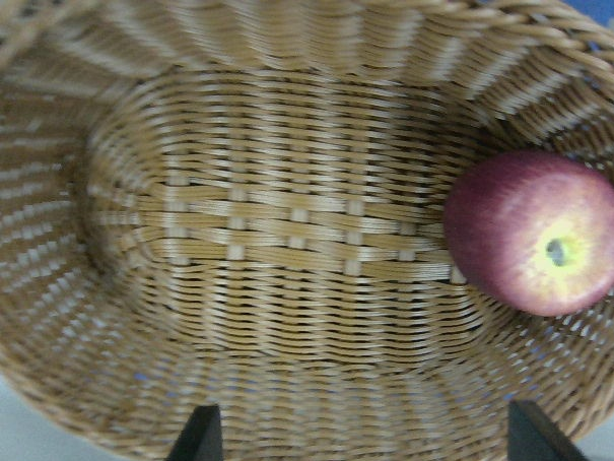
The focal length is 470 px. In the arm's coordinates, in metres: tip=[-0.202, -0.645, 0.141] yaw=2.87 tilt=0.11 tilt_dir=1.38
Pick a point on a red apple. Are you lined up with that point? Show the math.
Red apple: at (538, 225)
Where the gripper would land: (345, 297)
Gap right in the image ≈ 0.078 m
Gap up in the image ≈ 0.054 m
Image right, in the arm's axes = (cos(yaw), sin(yaw)) = (cos(2.87), sin(2.87)) = (-0.963, 0.268)
Image up, in the arm's axes = (-sin(yaw), cos(yaw)) = (-0.268, -0.963)
Move = gap right * image right + gap up * image up = 0.078 * (-0.963, 0.268) + 0.054 * (-0.268, -0.963) = (-0.090, -0.031) m
Target = tip + move = (-0.202, -0.645) + (-0.090, -0.031) = (-0.292, -0.676) m
Distance to move = sqrt((-0.090)^2 + (-0.031)^2) = 0.095 m
Lined up (within 0.02 m)? 0.095 >= 0.02, so no
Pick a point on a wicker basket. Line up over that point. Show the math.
Wicker basket: at (228, 173)
Where the gripper would land: (345, 297)
Gap right in the image ≈ -0.062 m
Gap up in the image ≈ 0.075 m
Image right, in the arm's axes = (cos(yaw), sin(yaw)) = (cos(2.87), sin(2.87)) = (-0.963, 0.268)
Image up, in the arm's axes = (-sin(yaw), cos(yaw)) = (-0.268, -0.963)
Move = gap right * image right + gap up * image up = -0.062 * (-0.963, 0.268) + 0.075 * (-0.268, -0.963) = (0.040, -0.089) m
Target = tip + move = (-0.202, -0.645) + (0.040, -0.089) = (-0.162, -0.734) m
Distance to move = sqrt(0.040^2 + (-0.089)^2) = 0.098 m
Lined up already (within 0.02 m)? 0.098 >= 0.02, so no
